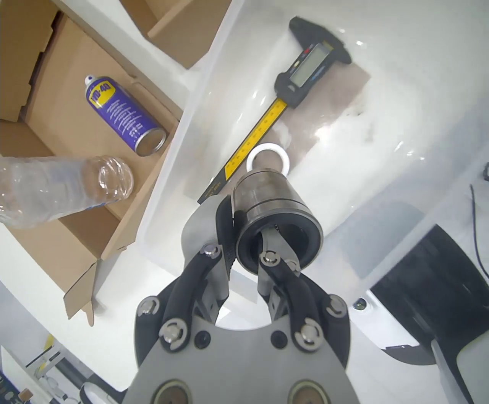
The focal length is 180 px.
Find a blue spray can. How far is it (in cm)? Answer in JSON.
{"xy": [120, 114], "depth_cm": 19.9}
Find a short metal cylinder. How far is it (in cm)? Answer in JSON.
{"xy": [272, 203], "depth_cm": 11.4}
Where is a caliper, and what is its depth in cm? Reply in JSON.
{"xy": [301, 72], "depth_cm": 17.5}
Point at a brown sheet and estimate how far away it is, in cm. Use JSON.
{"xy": [336, 96], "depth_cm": 18.9}
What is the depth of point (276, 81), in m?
0.184
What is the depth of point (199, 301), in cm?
7.7
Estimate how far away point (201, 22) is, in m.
0.161
